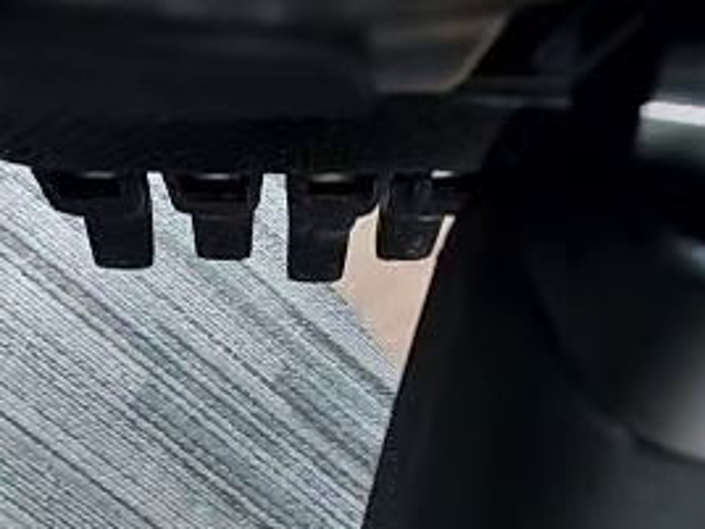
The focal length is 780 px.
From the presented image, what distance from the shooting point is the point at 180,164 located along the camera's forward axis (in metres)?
0.086

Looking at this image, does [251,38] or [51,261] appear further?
[51,261]

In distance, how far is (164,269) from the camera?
55.4cm

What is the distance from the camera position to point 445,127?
68mm

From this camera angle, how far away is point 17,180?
0.520m

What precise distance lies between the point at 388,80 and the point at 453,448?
0.085 ft

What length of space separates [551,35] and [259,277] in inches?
21.38

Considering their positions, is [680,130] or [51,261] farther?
[51,261]

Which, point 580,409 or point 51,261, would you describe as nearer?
point 580,409

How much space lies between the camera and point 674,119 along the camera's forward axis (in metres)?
0.053

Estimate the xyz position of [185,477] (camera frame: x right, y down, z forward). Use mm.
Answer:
(-114, 145, 517)

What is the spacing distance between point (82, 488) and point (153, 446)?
55 millimetres

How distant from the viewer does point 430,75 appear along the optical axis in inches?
2.23

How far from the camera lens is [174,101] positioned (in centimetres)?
6.0

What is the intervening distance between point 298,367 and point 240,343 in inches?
1.93

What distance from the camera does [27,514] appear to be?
18.10 inches

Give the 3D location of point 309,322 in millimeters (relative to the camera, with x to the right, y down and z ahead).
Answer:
(-33, 44, 602)

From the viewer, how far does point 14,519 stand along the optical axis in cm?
45.5

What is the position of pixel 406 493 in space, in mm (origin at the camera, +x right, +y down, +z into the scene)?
(4, 18, 60)

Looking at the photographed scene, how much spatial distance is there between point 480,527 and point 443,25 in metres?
0.033

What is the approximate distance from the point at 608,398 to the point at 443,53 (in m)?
0.024
